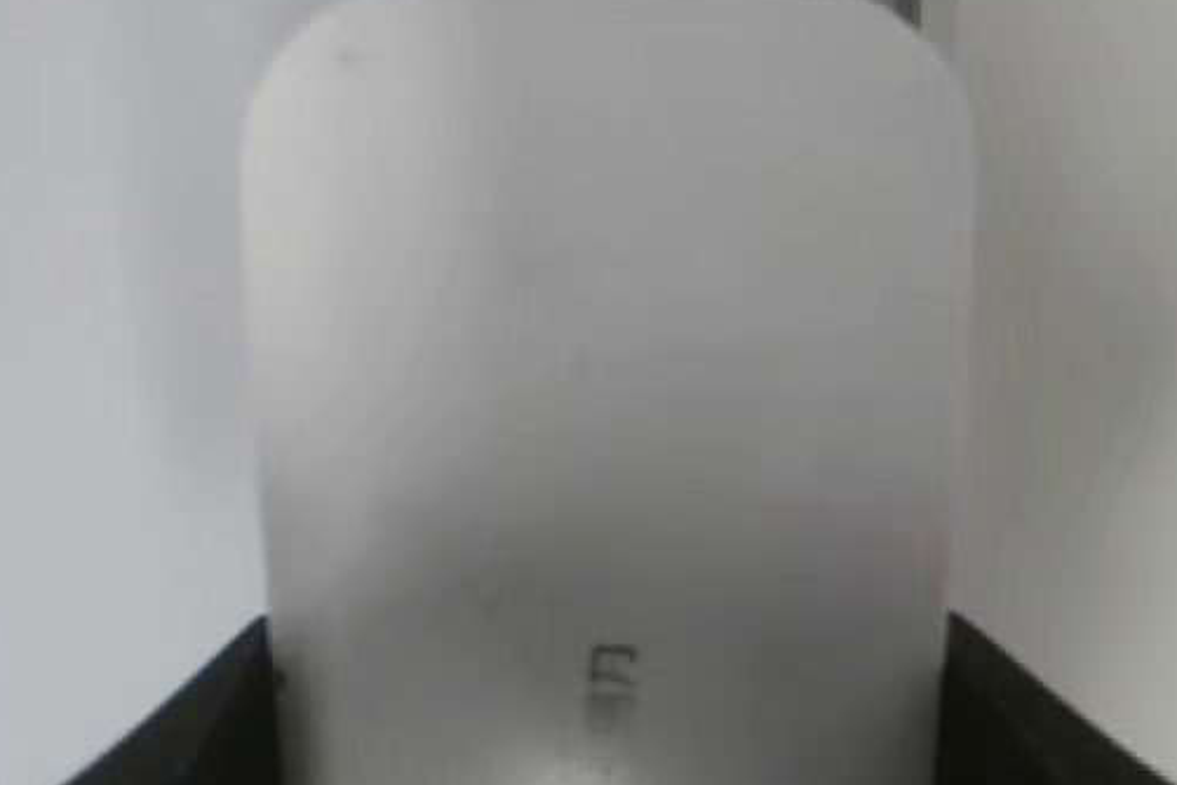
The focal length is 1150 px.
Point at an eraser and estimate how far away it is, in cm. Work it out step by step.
Pixel: (604, 541)
Opposite edges: (266, 520), (947, 520)
Size in pixels = 947 − 266 = 681 px
Physical size ≈ 6.2 cm
Depth = focal length × physical size / size in pixels = 1150 × 6.2 / 681 = 10.5 cm
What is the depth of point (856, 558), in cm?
10.5
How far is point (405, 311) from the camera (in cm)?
10.1
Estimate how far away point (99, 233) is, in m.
0.174
